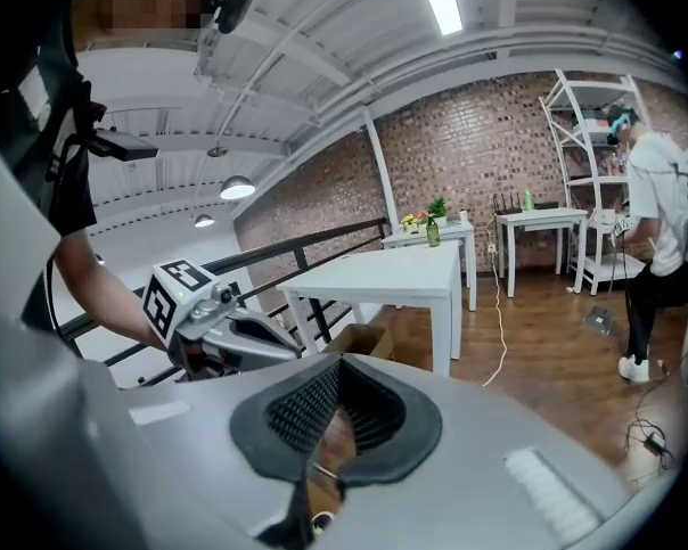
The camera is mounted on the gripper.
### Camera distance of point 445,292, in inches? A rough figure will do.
15 inches

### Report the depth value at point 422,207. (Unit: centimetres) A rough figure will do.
193 centimetres

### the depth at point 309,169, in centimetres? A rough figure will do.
270 centimetres

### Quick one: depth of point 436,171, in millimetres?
1666 millimetres

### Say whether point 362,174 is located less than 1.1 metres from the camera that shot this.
no

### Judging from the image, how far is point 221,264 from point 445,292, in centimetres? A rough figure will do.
92 centimetres

